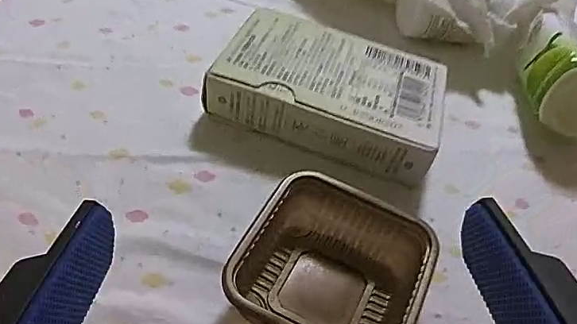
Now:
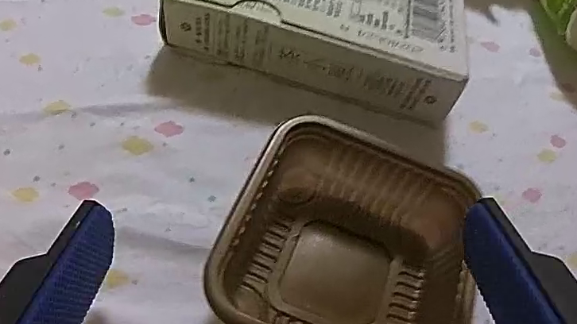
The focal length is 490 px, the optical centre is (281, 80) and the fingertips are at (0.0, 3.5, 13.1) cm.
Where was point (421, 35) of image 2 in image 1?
[404, 115]
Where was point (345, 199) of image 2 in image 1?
[334, 237]
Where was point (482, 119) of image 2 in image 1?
[454, 183]
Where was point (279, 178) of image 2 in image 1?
[284, 217]
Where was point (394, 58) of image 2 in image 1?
[379, 132]
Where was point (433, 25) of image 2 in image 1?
[415, 106]
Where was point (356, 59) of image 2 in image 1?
[350, 132]
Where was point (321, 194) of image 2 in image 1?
[316, 232]
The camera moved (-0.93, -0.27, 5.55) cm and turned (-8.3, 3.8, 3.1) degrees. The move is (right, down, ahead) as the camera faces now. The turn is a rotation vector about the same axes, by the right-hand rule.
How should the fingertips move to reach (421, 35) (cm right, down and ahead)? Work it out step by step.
Same point in image 1: (404, 115)
Lens distortion: small
Without the rotation = (404, 115) rotated by (8.3, -3.8, -3.1) degrees = (370, 38)
Parallax in x = 370 - 421 = -51 px
Pixels from centre = 370 - 281 = 89 px
Depth = (focal length × move right - pixels from centre × move ahead) / parallax = (490 × (-0.93) - 89 × 5.55) / (-51) = (-455.7 - 493.95) / (-51) = -949.65 / (-51) = 18.6 cm
Right of the camera ≈ 5.5 cm
Down from the camera ≈ -1.8 cm
From the fingertips = (right, down, depth) - fingertips = (5.5, -1.8, 18.6) - (0.0, 3.5, 13.1) = (5.5, -5.3, 5.5) cm
Is that point where the fingertips would close? no
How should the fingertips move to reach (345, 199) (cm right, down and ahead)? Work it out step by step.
Same point in image 1: (334, 237)
Lens distortion: too large to triangulate
Depth by eye ≈ 15.4 cm
Right of the camera = (x - centre x) × depth / focal length = (345 - 281) × 15.4 / 490 = 2.0 cm
Down from the camera = (y - centre y) × depth / focal length = (199 - 80) × 15.4 / 490 = 3.7 cm
From the fingertips = (right, down, depth) - fingertips = (2.0, 3.7, 15.4) - (0.0, 3.5, 13.1) = (2.0, 0.2, 2.3) cm
Is that point where the fingertips would close? no
